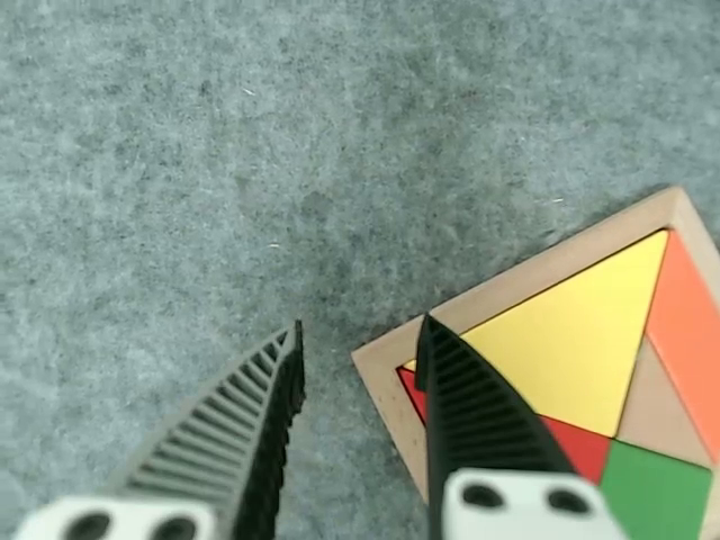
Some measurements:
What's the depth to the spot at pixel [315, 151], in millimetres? Roughly 150 mm.
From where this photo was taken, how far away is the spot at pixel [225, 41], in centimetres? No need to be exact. Roughly 15 cm.
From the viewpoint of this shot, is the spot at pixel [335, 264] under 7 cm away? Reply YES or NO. NO.
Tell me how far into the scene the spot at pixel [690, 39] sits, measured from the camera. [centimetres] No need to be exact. Roughly 16 cm.
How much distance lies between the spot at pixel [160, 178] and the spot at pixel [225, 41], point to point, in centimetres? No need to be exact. Roughly 4 cm.
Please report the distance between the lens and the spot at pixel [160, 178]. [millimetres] Roughly 146 mm.
